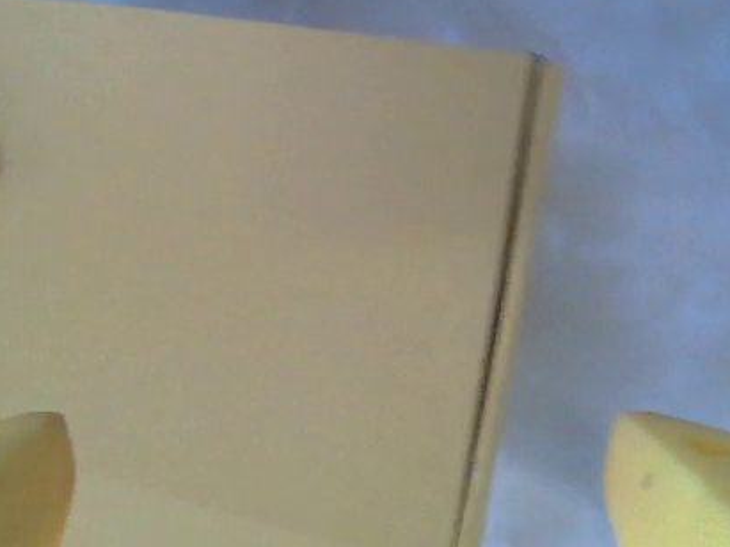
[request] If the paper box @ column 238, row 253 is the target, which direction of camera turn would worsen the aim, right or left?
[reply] right
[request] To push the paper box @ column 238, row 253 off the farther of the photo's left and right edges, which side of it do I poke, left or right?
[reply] left
